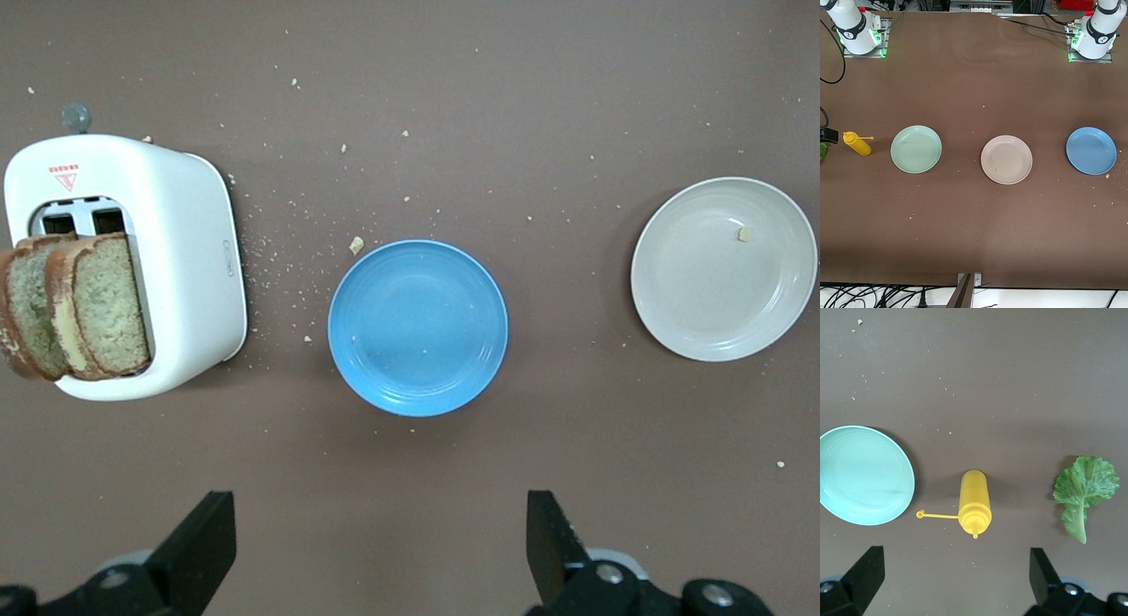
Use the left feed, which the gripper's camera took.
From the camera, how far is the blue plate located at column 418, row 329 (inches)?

The blue plate located at column 418, row 329 appears at a camera distance of 22.3 in.

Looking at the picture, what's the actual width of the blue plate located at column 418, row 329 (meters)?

Width-wise, the blue plate located at column 418, row 329 comes in at 0.199 m.

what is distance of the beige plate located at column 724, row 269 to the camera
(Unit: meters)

The beige plate located at column 724, row 269 has a depth from the camera of 0.536 m.

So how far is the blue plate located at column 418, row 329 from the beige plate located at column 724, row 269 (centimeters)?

The blue plate located at column 418, row 329 and the beige plate located at column 724, row 269 sit about 34.1 cm from each other.

